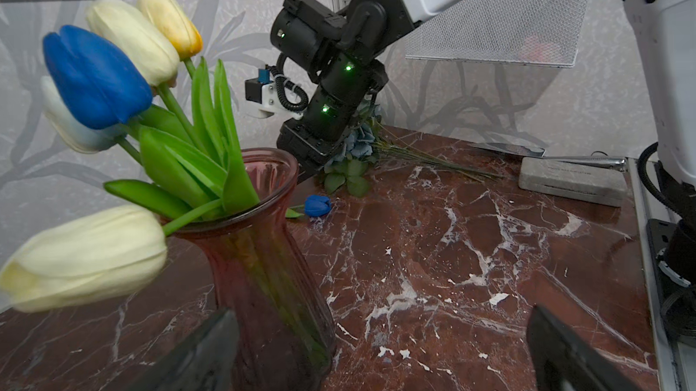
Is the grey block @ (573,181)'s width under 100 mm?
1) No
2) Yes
2) Yes
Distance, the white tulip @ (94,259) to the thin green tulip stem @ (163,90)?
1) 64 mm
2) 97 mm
2) 97 mm
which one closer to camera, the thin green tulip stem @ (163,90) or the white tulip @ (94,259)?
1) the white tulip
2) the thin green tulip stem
1) the white tulip
